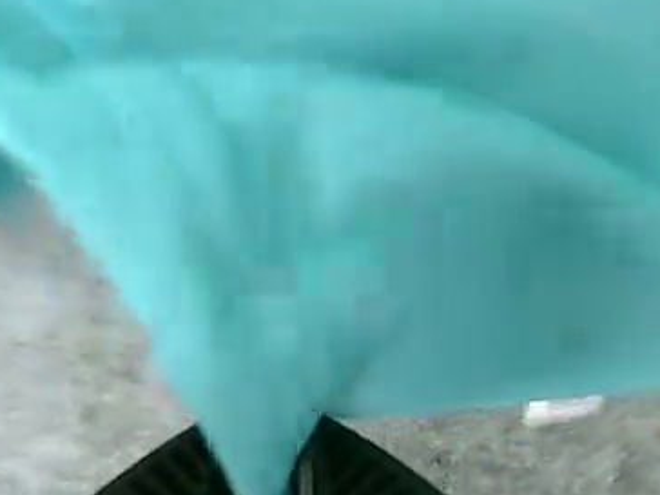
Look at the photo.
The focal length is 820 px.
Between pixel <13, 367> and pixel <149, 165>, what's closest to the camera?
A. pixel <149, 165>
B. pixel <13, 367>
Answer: A
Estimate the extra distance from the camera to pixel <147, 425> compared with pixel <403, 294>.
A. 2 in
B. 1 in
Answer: B
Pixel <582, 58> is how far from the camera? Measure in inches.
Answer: 5 in
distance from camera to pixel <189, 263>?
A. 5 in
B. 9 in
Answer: A
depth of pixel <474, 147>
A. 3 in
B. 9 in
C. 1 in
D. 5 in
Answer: D
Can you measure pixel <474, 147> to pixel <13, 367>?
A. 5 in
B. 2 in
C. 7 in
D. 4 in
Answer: D
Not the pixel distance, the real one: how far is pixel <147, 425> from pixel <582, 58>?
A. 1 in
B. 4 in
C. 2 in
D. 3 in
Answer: B
